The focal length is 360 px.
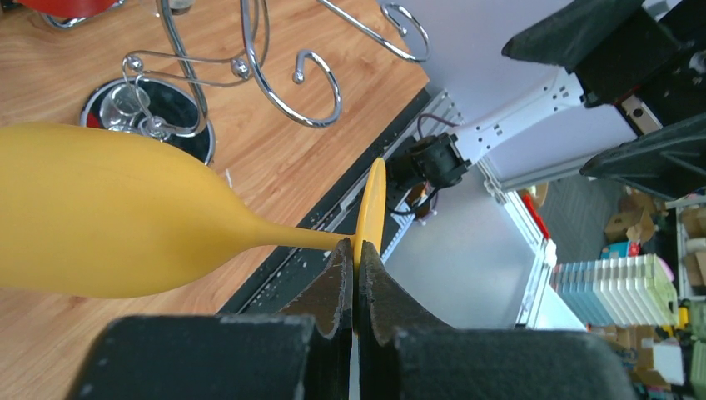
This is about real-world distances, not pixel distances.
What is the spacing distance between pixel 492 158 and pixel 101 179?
2.952 ft

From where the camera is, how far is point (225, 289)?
0.449m

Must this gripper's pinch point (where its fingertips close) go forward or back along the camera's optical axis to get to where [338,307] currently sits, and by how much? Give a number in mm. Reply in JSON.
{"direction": "back", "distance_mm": 70}

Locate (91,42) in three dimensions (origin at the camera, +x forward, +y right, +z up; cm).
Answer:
(41.8, -31.5, 18.8)

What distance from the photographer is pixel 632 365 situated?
2.825 metres

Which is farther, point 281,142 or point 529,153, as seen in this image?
point 529,153

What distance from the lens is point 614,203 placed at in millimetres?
4092

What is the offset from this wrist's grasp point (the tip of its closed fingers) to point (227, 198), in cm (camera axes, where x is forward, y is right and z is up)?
(0.6, -5.6, 1.9)

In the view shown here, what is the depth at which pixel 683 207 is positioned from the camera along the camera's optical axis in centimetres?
429.7

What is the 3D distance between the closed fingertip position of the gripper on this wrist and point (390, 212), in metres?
0.509

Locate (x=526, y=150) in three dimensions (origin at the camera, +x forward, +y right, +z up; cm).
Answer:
(85.5, 39.8, 12.6)

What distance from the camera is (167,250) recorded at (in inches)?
5.68

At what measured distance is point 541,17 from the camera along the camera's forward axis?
0.674 metres

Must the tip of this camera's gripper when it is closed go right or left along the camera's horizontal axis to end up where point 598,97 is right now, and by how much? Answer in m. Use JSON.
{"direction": "right", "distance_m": 0.170}

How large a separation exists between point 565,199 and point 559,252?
0.581 meters

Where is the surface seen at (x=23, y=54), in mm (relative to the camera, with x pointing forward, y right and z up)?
(376, -354, 157)

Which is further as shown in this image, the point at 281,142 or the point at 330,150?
the point at 330,150

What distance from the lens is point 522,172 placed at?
2.944 feet

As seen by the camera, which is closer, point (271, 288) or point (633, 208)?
point (271, 288)

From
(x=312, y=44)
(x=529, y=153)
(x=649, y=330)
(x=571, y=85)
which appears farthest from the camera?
(x=649, y=330)

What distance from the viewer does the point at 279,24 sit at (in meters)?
0.600

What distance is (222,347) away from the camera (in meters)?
0.032

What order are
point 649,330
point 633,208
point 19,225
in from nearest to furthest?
point 19,225 → point 649,330 → point 633,208

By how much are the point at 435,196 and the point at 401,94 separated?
0.228 meters

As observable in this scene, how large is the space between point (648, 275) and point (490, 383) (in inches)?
84.10

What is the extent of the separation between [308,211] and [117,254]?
414 millimetres

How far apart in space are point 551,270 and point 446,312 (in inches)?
18.56
